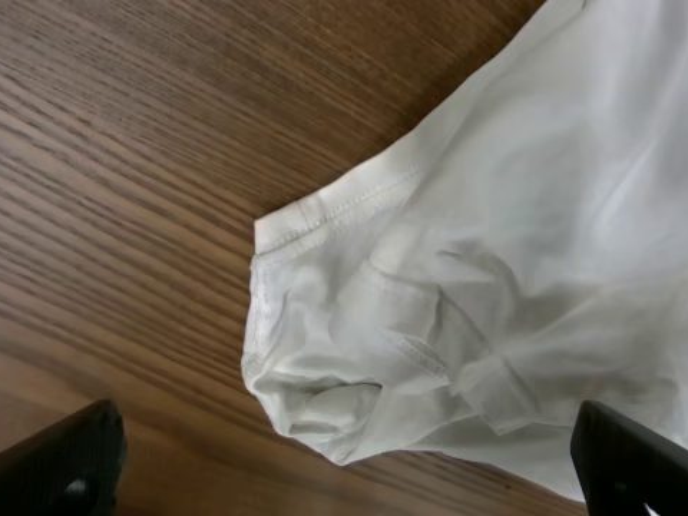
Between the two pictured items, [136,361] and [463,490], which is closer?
[136,361]

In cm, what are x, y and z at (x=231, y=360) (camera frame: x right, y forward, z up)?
(-5.3, 22.0, -4.8)

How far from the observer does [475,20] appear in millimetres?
149

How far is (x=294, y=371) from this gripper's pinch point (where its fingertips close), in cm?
13.5

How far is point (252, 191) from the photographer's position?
0.578ft

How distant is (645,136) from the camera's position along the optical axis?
0.17 metres

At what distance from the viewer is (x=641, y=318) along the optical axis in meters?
0.21

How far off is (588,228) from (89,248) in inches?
7.96

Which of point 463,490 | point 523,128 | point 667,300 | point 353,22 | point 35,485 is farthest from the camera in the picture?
point 463,490

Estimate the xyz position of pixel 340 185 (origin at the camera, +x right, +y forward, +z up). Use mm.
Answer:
(-1, 176, 27)

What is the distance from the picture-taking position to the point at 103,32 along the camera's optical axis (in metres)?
0.14

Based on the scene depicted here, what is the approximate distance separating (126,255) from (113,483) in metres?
0.11

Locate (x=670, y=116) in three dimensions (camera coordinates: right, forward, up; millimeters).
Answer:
(121, 169, 53)

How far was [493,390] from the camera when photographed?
22.2 centimetres

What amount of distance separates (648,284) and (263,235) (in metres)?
0.17

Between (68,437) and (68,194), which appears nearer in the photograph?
(68,437)

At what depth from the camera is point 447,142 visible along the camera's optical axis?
170 millimetres

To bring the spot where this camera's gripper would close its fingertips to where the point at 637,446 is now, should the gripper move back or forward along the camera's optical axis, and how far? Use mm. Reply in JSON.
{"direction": "back", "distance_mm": 22}

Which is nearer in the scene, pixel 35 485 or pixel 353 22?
pixel 35 485

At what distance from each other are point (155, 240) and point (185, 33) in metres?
0.08

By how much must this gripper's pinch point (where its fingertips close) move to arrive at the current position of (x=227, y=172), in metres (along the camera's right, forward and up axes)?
(-0.043, 0.076, 0.065)

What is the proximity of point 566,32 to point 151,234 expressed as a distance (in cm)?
16.6

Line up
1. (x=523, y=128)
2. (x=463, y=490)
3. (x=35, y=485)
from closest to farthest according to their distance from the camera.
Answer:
(x=35, y=485), (x=523, y=128), (x=463, y=490)

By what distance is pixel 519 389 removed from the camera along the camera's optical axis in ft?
0.74

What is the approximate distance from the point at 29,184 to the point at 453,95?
0.16 m

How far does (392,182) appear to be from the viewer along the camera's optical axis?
17.7cm

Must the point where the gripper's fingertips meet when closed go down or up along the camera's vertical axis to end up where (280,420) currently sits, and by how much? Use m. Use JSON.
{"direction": "down", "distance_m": 0.048}
